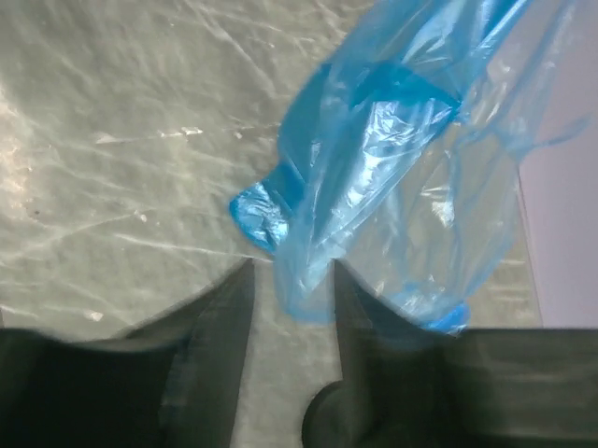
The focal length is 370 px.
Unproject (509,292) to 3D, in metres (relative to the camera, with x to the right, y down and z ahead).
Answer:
(0.339, 0.117, 0.606)

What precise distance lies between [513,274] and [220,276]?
48.8 centimetres

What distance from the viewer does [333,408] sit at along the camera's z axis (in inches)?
17.40

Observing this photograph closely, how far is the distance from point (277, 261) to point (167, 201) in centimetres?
14.3

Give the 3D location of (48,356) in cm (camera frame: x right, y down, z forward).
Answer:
(-2.6, 1.4, 3.7)

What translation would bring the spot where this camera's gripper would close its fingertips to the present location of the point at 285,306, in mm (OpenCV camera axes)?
(-19, 83, 292)

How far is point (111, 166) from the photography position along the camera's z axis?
375 millimetres

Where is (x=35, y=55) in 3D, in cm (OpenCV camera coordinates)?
(-26.4, -16.3, 35.5)

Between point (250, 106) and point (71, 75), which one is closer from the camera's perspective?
point (71, 75)

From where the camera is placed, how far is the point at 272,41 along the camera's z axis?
18.14 inches

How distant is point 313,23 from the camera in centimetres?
48.8

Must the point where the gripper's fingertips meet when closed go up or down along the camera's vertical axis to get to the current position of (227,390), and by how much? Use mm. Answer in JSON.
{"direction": "down", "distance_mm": 28}

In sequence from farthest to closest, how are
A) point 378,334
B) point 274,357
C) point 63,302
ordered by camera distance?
point 274,357 > point 63,302 > point 378,334

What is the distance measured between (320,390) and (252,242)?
0.202m

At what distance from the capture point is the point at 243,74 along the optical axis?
0.442m

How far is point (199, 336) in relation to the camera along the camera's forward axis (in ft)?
0.253

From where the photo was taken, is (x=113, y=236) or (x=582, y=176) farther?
(x=582, y=176)

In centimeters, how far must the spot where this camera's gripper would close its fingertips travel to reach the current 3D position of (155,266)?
28.2

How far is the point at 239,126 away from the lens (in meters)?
0.435

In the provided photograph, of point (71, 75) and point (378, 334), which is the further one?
point (71, 75)

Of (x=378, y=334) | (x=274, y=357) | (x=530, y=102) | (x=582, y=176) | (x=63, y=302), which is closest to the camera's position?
(x=378, y=334)

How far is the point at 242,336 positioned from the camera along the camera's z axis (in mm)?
125

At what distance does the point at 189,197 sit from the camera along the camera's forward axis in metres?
0.405

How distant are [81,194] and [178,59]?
182mm

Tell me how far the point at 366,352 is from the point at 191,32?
45.3 cm

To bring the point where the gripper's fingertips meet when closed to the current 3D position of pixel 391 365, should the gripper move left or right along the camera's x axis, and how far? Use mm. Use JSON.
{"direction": "right", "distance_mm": 16}

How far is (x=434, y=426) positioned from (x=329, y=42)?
0.528 metres
